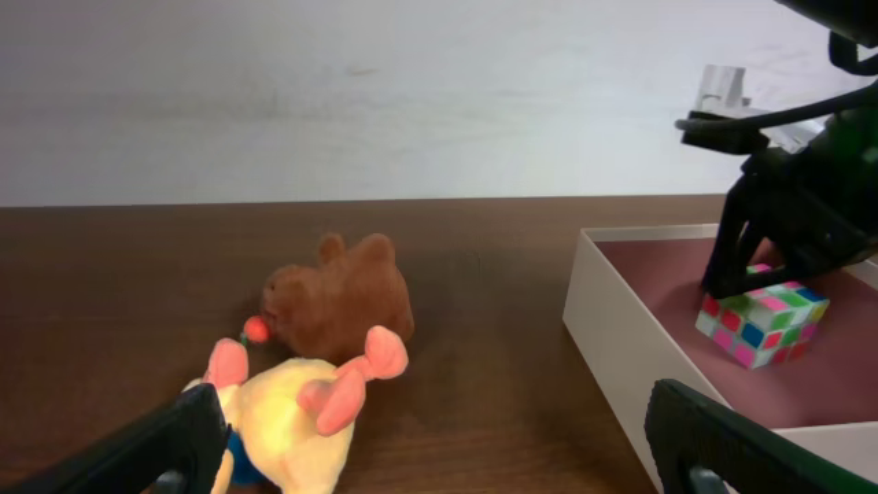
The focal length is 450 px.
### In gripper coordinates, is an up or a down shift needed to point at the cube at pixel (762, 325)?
down

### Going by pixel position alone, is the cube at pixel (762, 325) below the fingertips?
no

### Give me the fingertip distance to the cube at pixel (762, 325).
around 13 in

